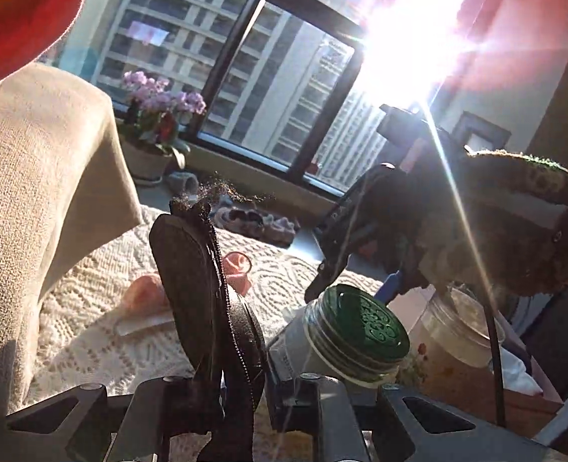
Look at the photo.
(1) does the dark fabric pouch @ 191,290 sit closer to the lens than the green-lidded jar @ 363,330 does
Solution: yes
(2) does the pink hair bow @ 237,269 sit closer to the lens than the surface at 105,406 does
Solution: no
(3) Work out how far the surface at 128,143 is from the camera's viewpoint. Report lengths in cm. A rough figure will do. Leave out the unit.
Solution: 159
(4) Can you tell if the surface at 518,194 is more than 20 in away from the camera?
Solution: no
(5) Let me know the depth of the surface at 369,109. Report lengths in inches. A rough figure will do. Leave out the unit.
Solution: 88
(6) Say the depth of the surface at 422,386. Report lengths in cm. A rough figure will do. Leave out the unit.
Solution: 27
